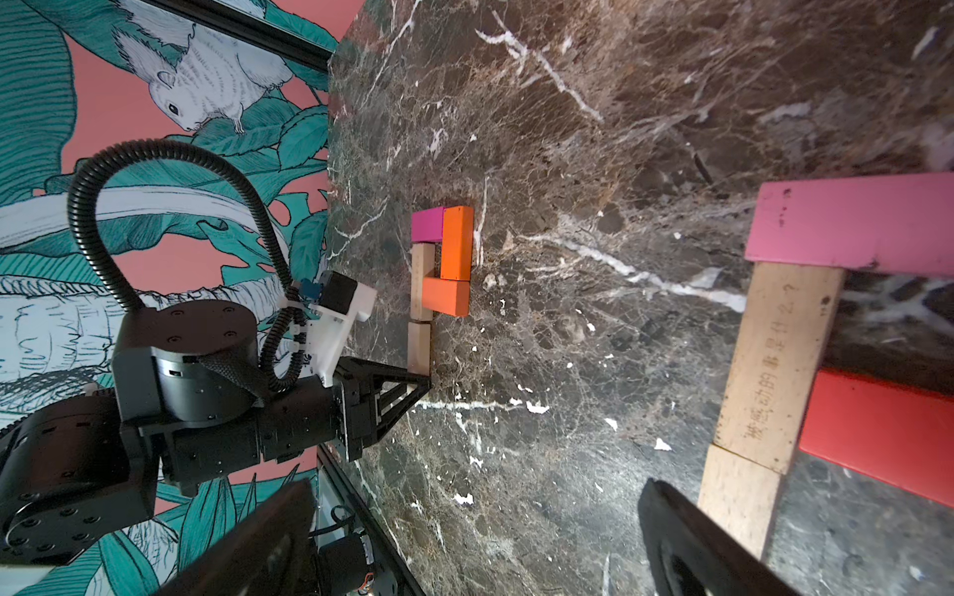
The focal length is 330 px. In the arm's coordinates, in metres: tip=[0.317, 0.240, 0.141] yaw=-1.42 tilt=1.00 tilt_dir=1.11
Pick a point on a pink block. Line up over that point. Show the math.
Pink block: pixel (849, 226)
Going straight down, the gripper lands at: (669, 419)
Gap right in the picture ≈ 0.067 m
Gap up in the picture ≈ 0.079 m
Picture right, in the arm's axes = (cos(yaw), sin(yaw)) = (cos(-1.42), sin(-1.42)) = (0.150, -0.989)
Picture up, in the arm's axes = (-sin(yaw), cos(yaw)) = (0.989, 0.150)
Move = gap right × picture right + gap up × picture up = 0.067 × (0.150, -0.989) + 0.079 × (0.989, 0.150) = (0.088, -0.054) m
Target = tip + move = (0.317, 0.240) + (0.088, -0.054) = (0.405, 0.186) m
Length of the move = √(0.088² + (-0.054)²) = 0.103 m
Lined up to begin with (within 0.02 m)? 0.103 ≥ 0.02, so no
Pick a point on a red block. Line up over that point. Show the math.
Red block: pixel (849, 429)
Going straight down, the gripper lands at: (669, 419)
Gap right in the picture ≈ 0.065 m
Gap up in the picture ≈ 0.013 m (measured in the arm's xy plane; from this camera angle, the point appears below the landing spot)
Picture right, in the arm's axes = (cos(yaw), sin(yaw)) = (cos(-1.42), sin(-1.42)) = (0.150, -0.989)
Picture up, in the arm's axes = (-sin(yaw), cos(yaw)) = (0.989, 0.150)
Move = gap right × picture right + gap up × picture up = 0.065 × (0.150, -0.989) + 0.013 × (0.989, 0.150) = (0.023, -0.062) m
Target = tip + move = (0.317, 0.240) + (0.023, -0.062) = (0.340, 0.178) m
Length of the move = √(0.023² + (-0.062)²) = 0.066 m
Lined up to begin with (within 0.02 m)? 0.066 ≥ 0.02, so no
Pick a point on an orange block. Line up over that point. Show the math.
Orange block: pixel (458, 216)
Going straight down, the gripper lands at: (669, 419)
Gap right in the picture ≈ -0.161 m
Gap up in the picture ≈ 0.133 m
Picture right, in the arm's axes = (cos(yaw), sin(yaw)) = (cos(-1.42), sin(-1.42)) = (0.150, -0.989)
Picture up, in the arm's axes = (-sin(yaw), cos(yaw)) = (0.989, 0.150)
Move = gap right × picture right + gap up × picture up = -0.161 × (0.150, -0.989) + 0.133 × (0.989, 0.150) = (0.107, 0.179) m
Target = tip + move = (0.317, 0.240) + (0.107, 0.179) = (0.424, 0.419) m
Length of the move = √(0.107² + 0.179²) = 0.209 m
Lined up to begin with (within 0.02 m)? 0.209 ≥ 0.02, so no
